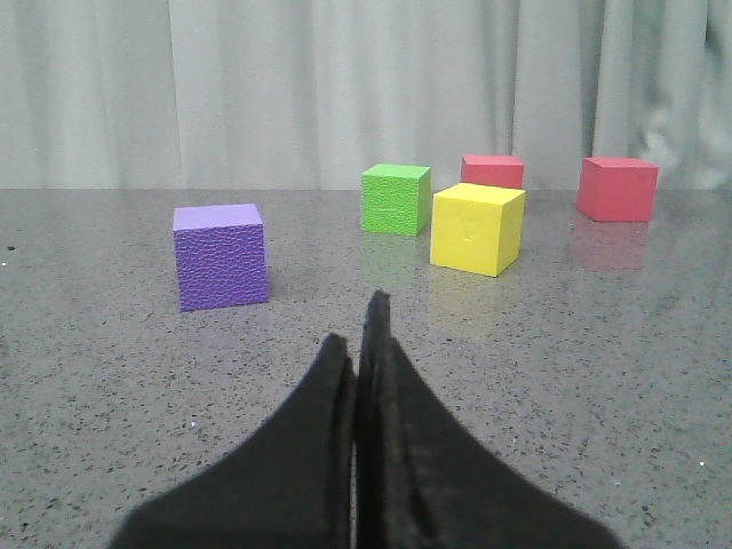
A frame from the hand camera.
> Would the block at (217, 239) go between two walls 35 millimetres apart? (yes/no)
No
